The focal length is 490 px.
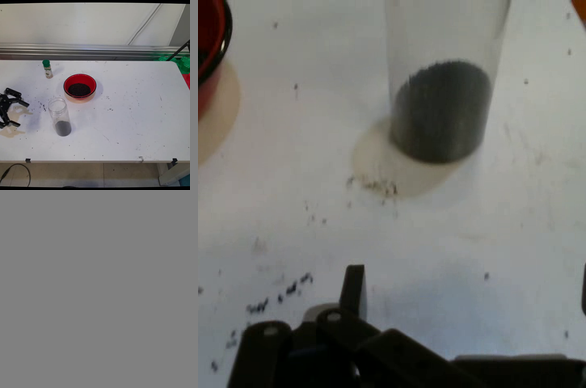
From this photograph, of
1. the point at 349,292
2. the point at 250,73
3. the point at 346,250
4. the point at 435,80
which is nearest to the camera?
the point at 349,292

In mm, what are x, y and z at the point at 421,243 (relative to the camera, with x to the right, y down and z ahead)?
(18, 30, 295)

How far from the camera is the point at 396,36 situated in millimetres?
247

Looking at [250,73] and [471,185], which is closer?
[471,185]

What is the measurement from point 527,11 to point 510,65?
6.2 centimetres

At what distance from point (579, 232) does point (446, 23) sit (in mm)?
148

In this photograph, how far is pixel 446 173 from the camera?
1.049ft

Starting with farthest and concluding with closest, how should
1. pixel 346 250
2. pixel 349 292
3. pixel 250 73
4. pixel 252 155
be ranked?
pixel 250 73, pixel 252 155, pixel 346 250, pixel 349 292

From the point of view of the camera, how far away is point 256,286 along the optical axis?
28.6 centimetres

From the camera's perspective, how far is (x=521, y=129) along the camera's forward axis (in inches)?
13.18

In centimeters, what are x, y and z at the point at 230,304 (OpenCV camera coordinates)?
(-9.3, 6.4, 28.1)

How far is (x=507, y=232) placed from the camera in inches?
11.63

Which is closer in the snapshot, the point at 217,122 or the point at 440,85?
the point at 440,85

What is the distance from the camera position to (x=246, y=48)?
0.392 metres

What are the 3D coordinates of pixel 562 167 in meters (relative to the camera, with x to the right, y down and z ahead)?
(0.109, -0.017, 0.317)

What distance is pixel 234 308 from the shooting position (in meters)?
0.280

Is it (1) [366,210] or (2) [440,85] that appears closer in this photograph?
(2) [440,85]

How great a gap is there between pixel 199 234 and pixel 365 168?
113 mm

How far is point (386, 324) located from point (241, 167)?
148mm

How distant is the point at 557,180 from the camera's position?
313 mm

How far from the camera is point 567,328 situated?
264mm

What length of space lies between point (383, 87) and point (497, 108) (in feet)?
0.275
